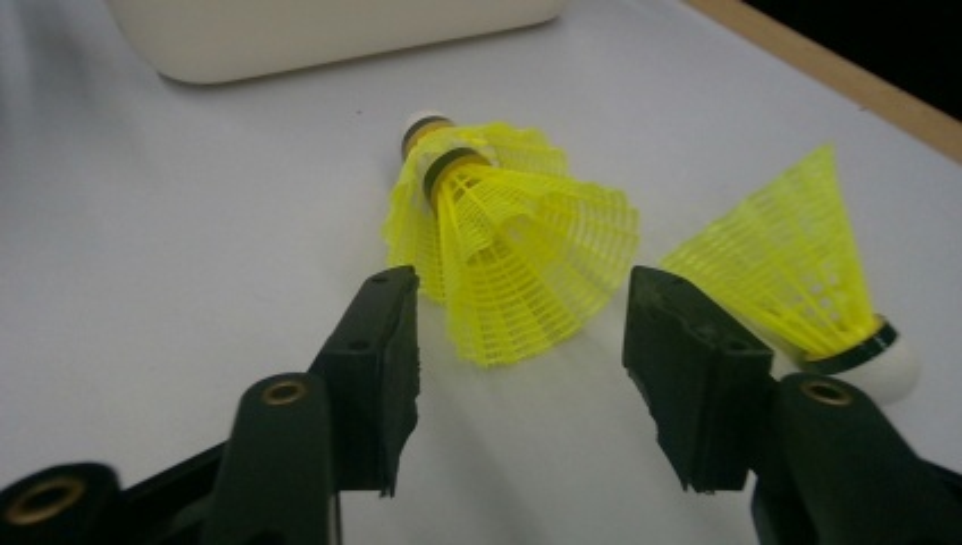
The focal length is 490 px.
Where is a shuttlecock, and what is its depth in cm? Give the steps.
Position in the image: (516, 235)
Opposite edges: (402, 171), (594, 313)
Size in the image = √((594 − 402)² + (313 − 171)²) = 239 px
Physical size ≈ 8.1 cm
Distance from the camera = focal length × physical size / size in the image = 490 × 8.1 / 239 = 16.6 cm
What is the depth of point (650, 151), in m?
0.24
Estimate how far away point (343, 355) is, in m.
0.07
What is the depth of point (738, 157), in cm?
24.3
